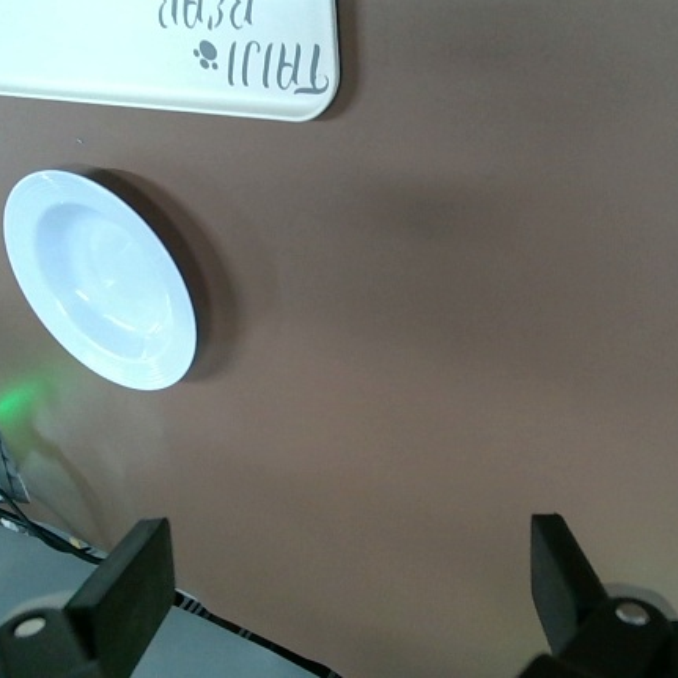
I need to move sideways to line up with the tray seen at x=210, y=18, and the move is 4.3 in to the left.
The depth at the tray seen at x=210, y=18 is 15.9 in.
For the fingers to point right at the tray seen at x=210, y=18, the wrist-cam view says move up.
